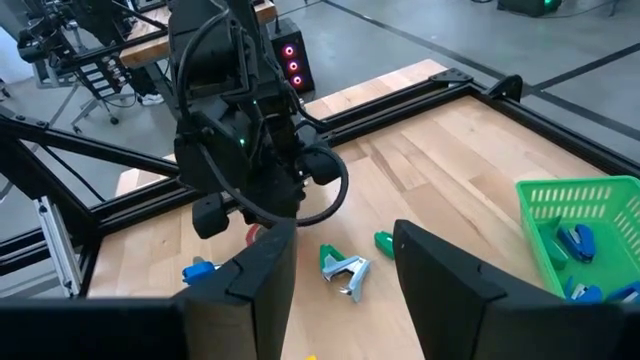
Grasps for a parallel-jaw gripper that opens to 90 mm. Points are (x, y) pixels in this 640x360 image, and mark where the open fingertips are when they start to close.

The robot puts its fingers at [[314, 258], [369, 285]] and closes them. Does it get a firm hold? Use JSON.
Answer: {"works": true}

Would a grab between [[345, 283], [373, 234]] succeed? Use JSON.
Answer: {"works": false, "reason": "blocked"}

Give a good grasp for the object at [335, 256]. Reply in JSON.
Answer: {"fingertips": [[331, 305], [355, 248]]}

